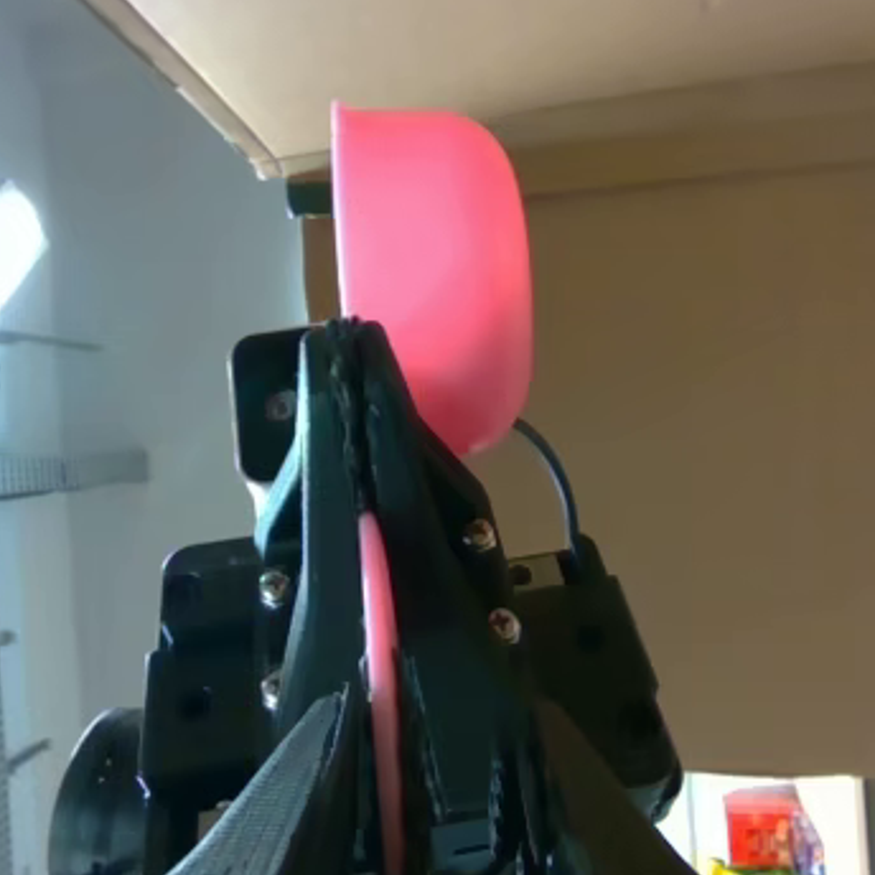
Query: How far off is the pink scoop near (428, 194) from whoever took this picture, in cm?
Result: It's about 14.1 cm away.
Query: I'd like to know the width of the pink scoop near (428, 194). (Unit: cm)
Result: I'd estimate 3.2 cm.
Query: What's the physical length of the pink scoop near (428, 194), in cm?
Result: It's about 6.1 cm long.
